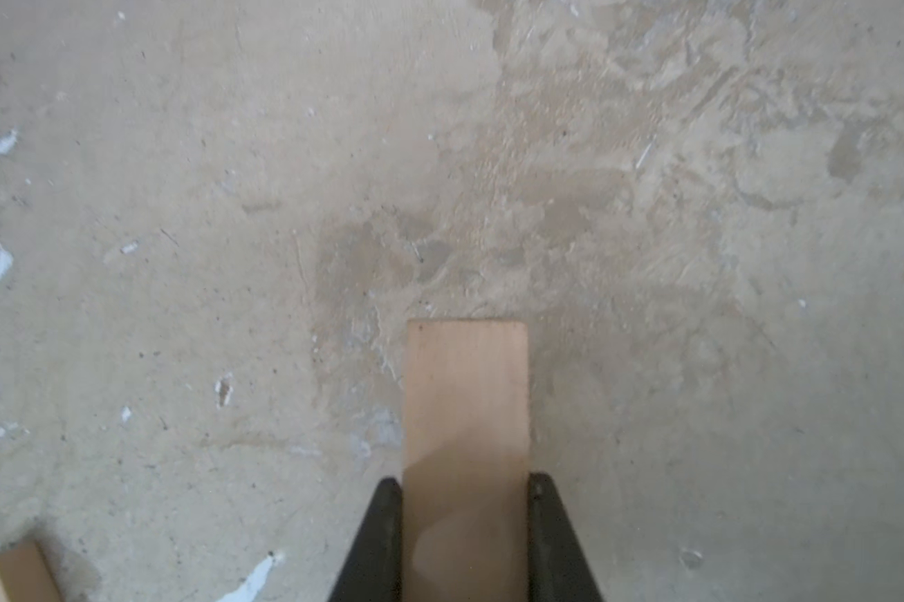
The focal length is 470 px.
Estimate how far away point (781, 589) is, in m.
0.13
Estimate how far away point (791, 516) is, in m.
0.13
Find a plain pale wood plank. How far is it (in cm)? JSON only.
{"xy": [445, 523], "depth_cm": 8.7}
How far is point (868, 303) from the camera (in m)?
0.14
